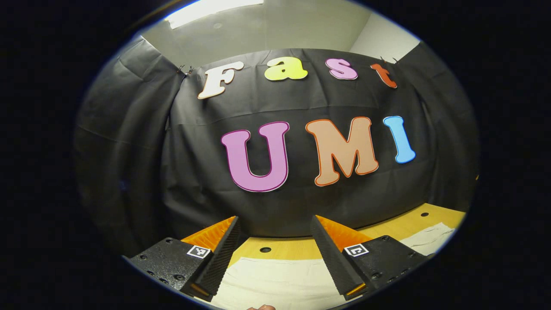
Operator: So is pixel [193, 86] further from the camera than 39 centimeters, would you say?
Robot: yes
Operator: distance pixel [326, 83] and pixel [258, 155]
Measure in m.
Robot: ~0.570 meters
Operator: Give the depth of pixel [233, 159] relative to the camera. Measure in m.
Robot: ~0.596 meters
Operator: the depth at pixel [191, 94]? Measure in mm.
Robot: ~717 millimeters
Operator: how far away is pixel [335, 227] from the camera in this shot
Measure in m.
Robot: ~0.111 meters
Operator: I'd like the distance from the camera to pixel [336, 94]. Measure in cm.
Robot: ~59.6 centimeters
